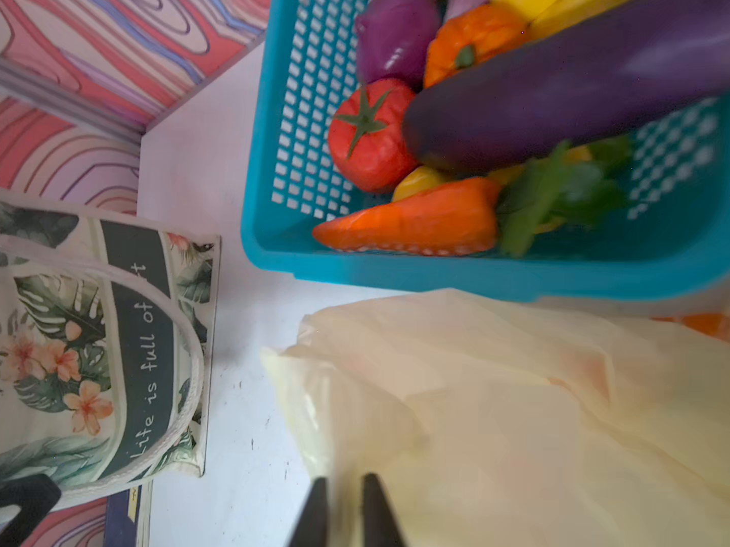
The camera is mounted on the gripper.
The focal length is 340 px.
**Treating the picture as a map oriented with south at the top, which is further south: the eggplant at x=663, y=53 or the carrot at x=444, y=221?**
the eggplant

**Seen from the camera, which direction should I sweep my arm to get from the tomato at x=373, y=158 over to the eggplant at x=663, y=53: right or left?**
right

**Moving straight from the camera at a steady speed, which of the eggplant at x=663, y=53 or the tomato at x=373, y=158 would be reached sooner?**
the eggplant

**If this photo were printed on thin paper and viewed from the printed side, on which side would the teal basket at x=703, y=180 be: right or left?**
right

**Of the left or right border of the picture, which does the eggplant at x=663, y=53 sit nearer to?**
right

